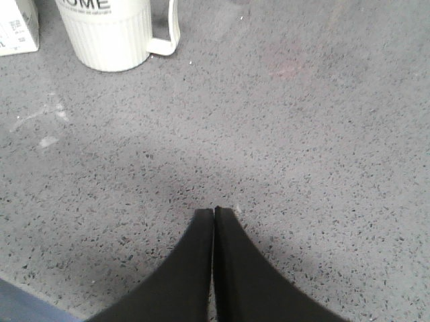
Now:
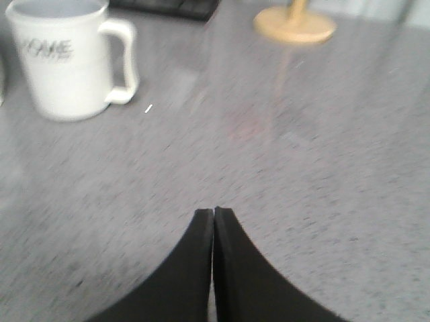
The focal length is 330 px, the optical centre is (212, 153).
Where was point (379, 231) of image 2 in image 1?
[426, 232]
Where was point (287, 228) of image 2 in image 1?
[331, 220]
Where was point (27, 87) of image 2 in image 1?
[64, 26]
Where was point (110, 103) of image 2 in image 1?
[152, 53]
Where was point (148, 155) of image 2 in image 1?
[191, 121]
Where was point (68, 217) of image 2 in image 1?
[114, 189]
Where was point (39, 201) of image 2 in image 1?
[85, 168]
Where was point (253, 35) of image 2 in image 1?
out of view
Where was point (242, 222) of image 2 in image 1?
[285, 209]
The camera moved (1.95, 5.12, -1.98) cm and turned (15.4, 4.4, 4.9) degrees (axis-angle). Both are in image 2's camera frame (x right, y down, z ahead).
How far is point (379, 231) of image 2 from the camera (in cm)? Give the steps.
Match in image 1: (426, 232)
Lens distortion: small
Corrected for the turn = (426, 232) rotated by (-15.4, -4.4, -4.9) degrees = (420, 309)
Shift in y = 309 - 231 = 78 px
Pixels from centre = 309 - 153 = 156 px
Depth = (focal length × move down - pixels from centre × move ahead) / shift = (330 × 5.12 - 156 × (-1.98)) / 78 = (1689.6 - (-308.88)) / 78 = 1998.48 / 78 = 25.6 cm
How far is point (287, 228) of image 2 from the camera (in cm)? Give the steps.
Match in image 1: (331, 220)
Lens distortion: small
Corrected for the turn = (331, 220) rotated by (-15.4, -4.4, -4.9) degrees = (322, 306)
Shift in y = 306 - 228 = 78 px
Pixels from centre = 306 - 153 = 153 px
Depth = (focal length × move down - pixels from centre × move ahead) / shift = (330 × 5.12 - 153 × (-1.98)) / 78 = (1689.6 - (-302.94)) / 78 = 1992.54 / 78 = 25.5 cm
